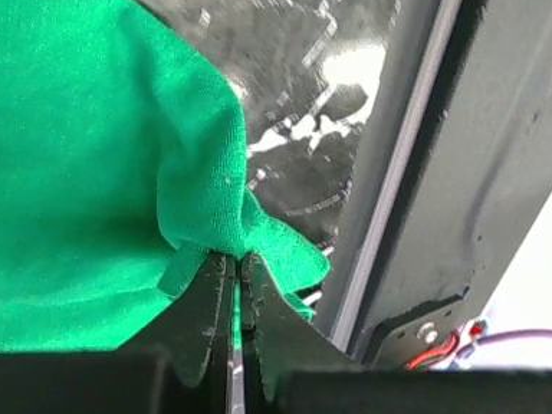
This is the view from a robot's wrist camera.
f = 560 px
What's the camera's distance to the spot at <62, 137> (meters)? Reply in plain English.
The distance between the lens and the spot at <62, 137> is 0.157 m.

What's the camera's distance to the grey rail at <475, 132> (meters)? Reply in plain English.
The distance between the lens and the grey rail at <475, 132> is 0.264 m.

What's the camera's distance to the spot at <511, 318> (meters)? Reply in plain English.
The distance between the lens and the spot at <511, 318> is 0.480 m.

What's the camera's distance to the spot at <207, 20> (meters)? Reply in plain English.
The distance between the lens and the spot at <207, 20> is 0.157 m.

What's the camera's distance to the spot at <505, 35> (meters)? Reply in plain English.
The distance between the lens and the spot at <505, 35> is 0.229 m.

What's the camera's distance to the spot at <523, 134> (meters)? Reply in plain English.
The distance between the lens and the spot at <523, 134> is 0.286 m.

